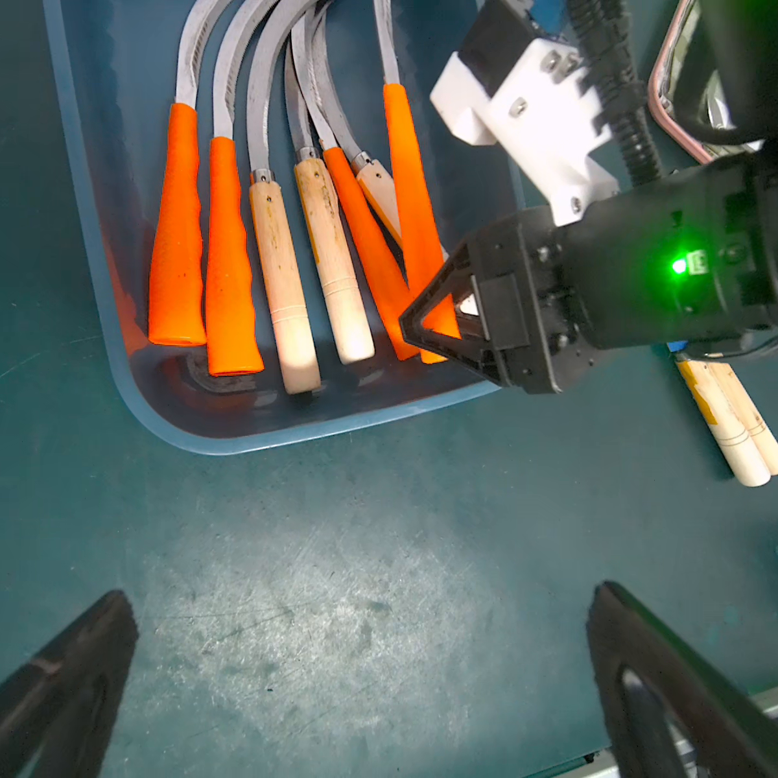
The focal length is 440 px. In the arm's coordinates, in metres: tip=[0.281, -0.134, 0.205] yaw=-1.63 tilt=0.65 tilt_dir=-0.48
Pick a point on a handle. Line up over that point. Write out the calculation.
Handle: pixel (280, 271)
Where the gripper would land: (256, 499)
Error right in the image ≈ 0.009 m
Error up in the image ≈ 0.136 m
Image right, in the arm's axes = (cos(yaw), sin(yaw)) = (cos(-1.63), sin(-1.63)) = (-0.059, -0.998)
Image up, in the arm's axes = (-sin(yaw), cos(yaw)) = (0.998, -0.059)
Move = error right × image right + error up × image up = 0.009 × (-0.059, -0.998) + 0.136 × (0.998, -0.059) = (0.135, -0.017) m
New position = tip + move = (0.281, -0.134) + (0.135, -0.017) = (0.416, -0.151) m
Distance to move = √(0.135² + (-0.017)²) = 0.136 m
Lined up already (within 0.02 m)? 0.136 ≥ 0.02, so no
